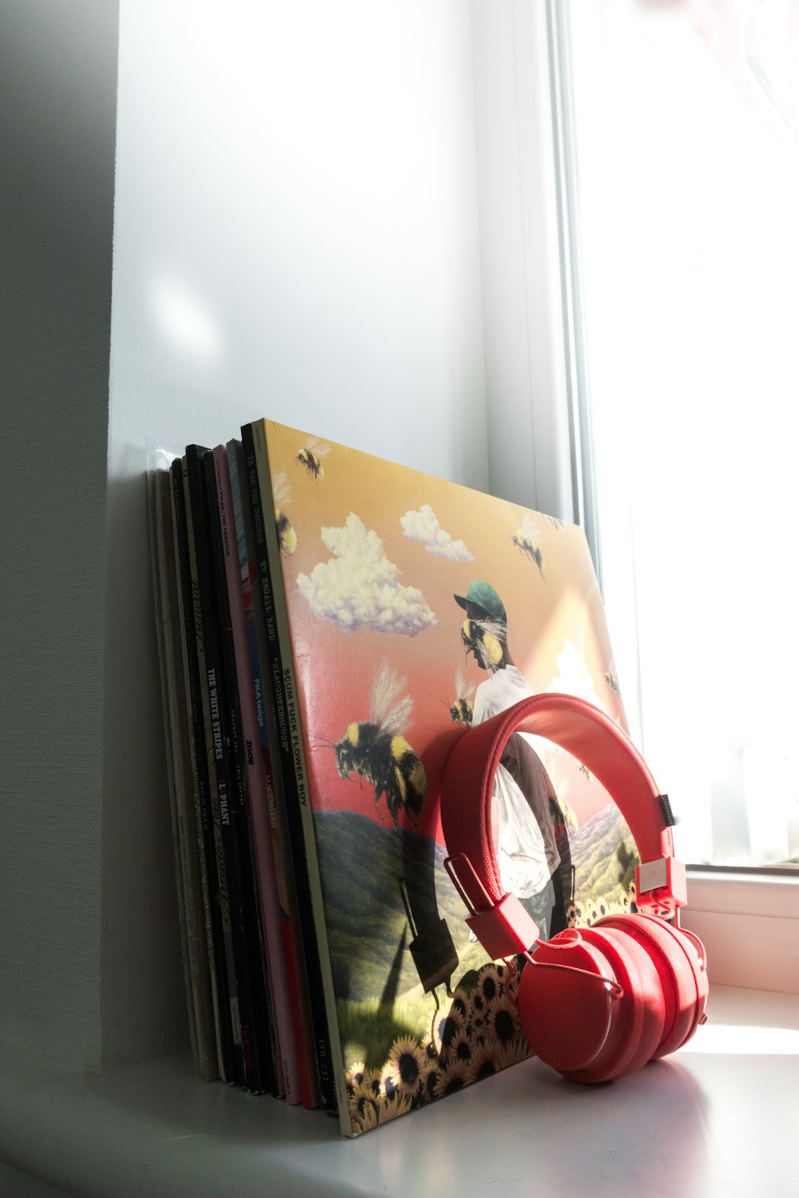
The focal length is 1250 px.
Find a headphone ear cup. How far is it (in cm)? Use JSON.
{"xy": [590, 1005], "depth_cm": 54.9}
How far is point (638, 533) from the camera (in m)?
0.902
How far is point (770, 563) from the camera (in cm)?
82.8
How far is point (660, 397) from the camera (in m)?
0.898
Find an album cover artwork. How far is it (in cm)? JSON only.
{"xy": [391, 728], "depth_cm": 61.5}
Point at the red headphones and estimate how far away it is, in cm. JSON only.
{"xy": [606, 960], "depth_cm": 56.2}
